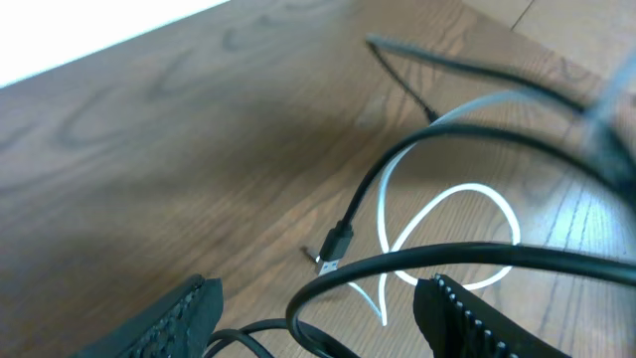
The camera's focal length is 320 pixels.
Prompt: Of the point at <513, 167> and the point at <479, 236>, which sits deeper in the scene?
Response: the point at <513, 167>

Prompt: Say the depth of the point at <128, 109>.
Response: 356 millimeters

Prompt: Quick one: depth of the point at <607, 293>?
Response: 365 millimeters

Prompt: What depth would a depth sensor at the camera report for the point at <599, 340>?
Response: 328 millimeters

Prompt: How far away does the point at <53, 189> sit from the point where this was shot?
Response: 286 millimeters

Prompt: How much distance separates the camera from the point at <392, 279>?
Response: 313 millimeters

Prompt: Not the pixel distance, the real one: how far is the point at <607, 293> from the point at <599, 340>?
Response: 65 millimeters

